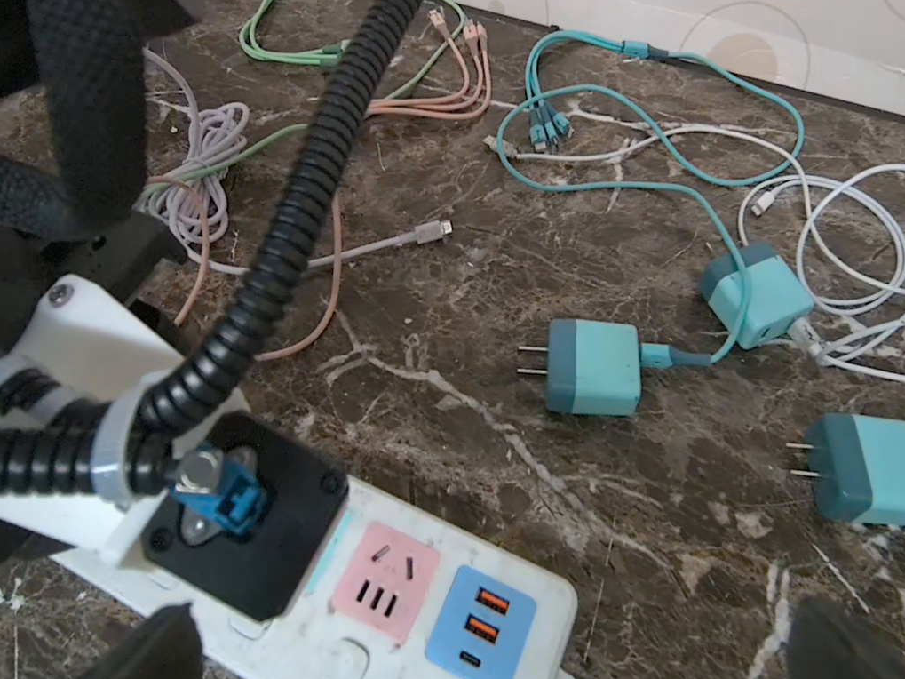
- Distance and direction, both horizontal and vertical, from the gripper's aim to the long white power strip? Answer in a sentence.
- Depth aside, aligning with the long white power strip needs a move of 1.1 inches left and 5.0 inches down.
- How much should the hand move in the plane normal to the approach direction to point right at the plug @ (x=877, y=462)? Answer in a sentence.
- The in-plane displacement from the gripper axis to the plug @ (x=877, y=462) amounts to 6.8 inches right and 3.7 inches down.
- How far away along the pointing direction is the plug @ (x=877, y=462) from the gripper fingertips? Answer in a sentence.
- To be level with the plug @ (x=877, y=462), the gripper must still advance 5.5 inches.
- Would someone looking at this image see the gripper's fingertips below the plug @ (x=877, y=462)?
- Yes.
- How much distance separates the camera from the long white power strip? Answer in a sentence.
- The distance between the lens and the long white power strip is 8.9 inches.
